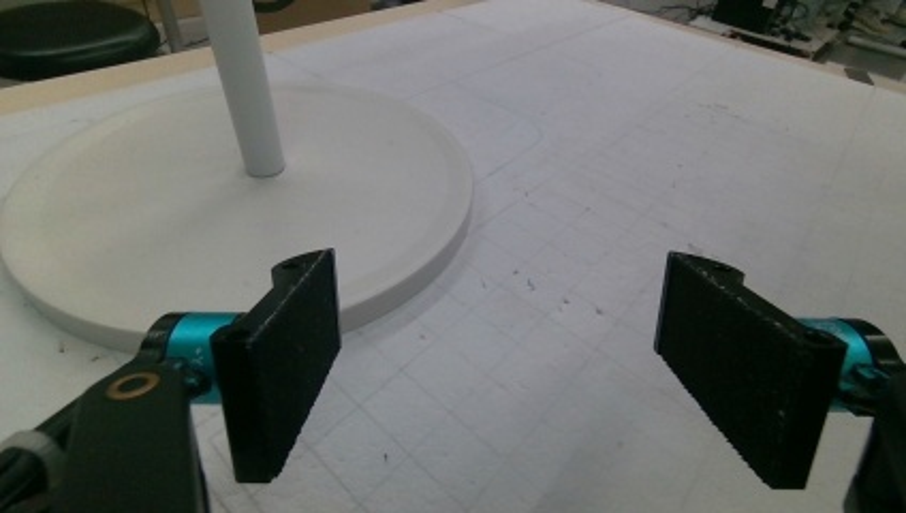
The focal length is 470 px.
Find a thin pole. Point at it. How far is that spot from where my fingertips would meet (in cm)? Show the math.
Where the fingertips would meet: pixel (492, 287), depth ≈ 11.4 cm
Thin pole: pixel (244, 86), depth ≈ 19.6 cm
Ahead = object depth − fingertip depth = 19.6 − 11.4 = 8.2 cm
Right of the fingertips ≈ -9.8 cm
Down from the fingertips ≈ -8.0 cm
Straight-line distance = √(ahead² + right² + down²) = √(8.2² + (-9.8)² + (-8.0)²) = 15.1 cm
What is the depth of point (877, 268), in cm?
23.2
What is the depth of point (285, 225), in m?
0.202
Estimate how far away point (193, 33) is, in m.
1.950
